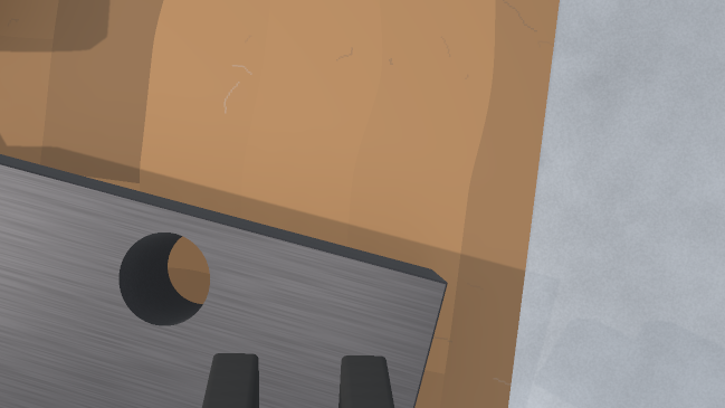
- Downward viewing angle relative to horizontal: 89°
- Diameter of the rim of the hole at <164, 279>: 2.6 centimetres
